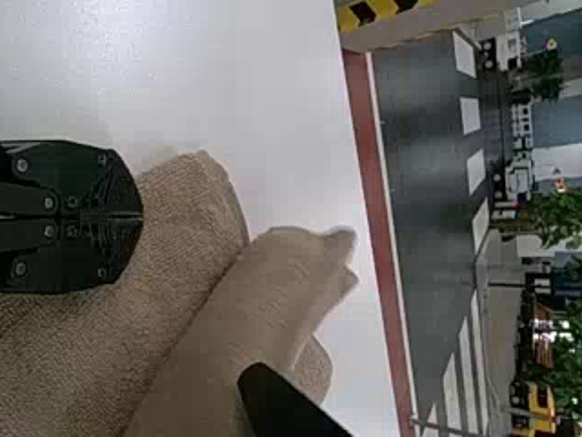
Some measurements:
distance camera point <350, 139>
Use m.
approximately 0.45 metres
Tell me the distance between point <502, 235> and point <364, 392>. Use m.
approximately 8.77 metres
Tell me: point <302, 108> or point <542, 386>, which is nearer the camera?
point <302, 108>
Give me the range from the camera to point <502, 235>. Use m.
approximately 8.15 metres
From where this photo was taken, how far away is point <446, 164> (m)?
approximately 4.96 metres
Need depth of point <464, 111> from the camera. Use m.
approximately 6.36 metres
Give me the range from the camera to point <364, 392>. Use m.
approximately 0.46 metres
